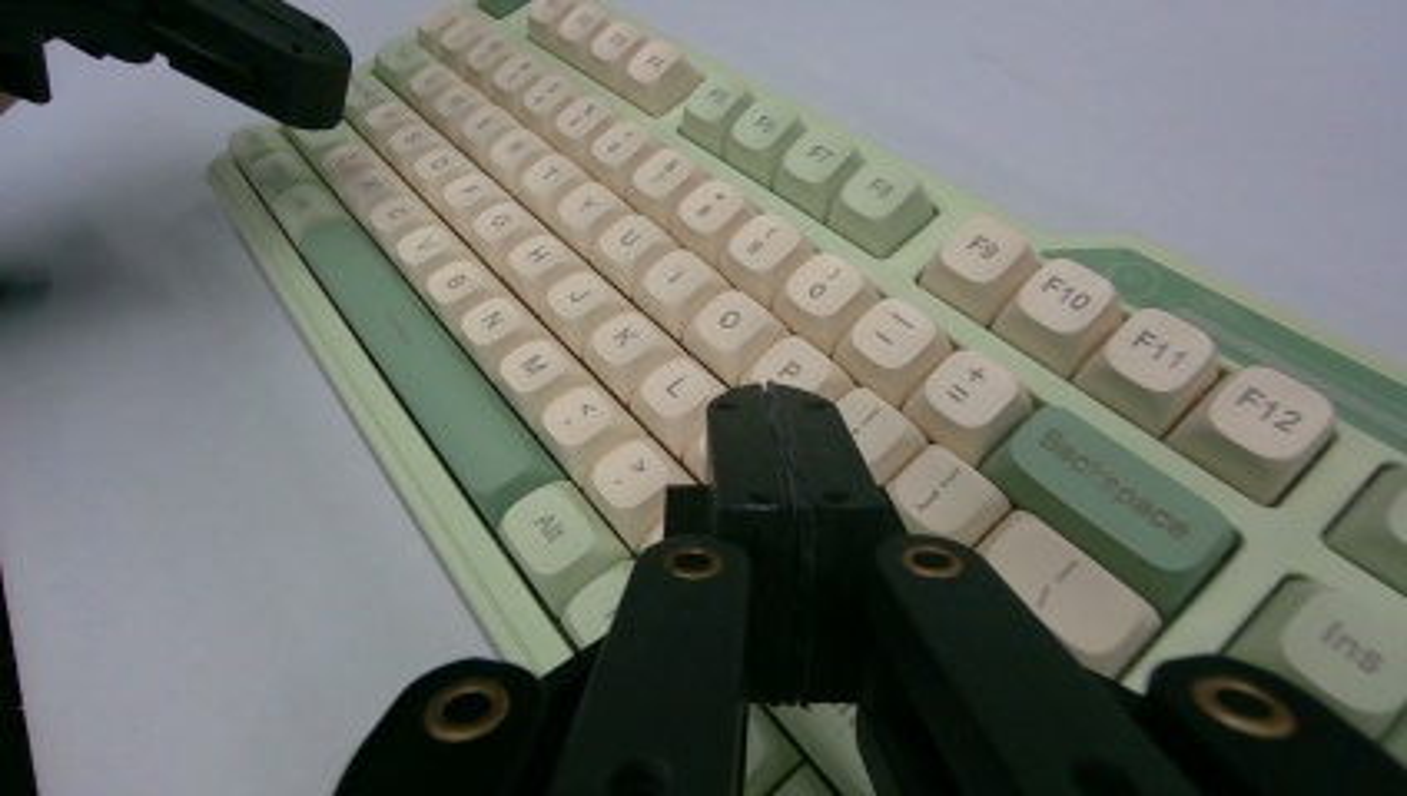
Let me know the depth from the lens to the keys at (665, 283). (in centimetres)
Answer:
16.5 centimetres
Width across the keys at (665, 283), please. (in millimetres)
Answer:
16 millimetres
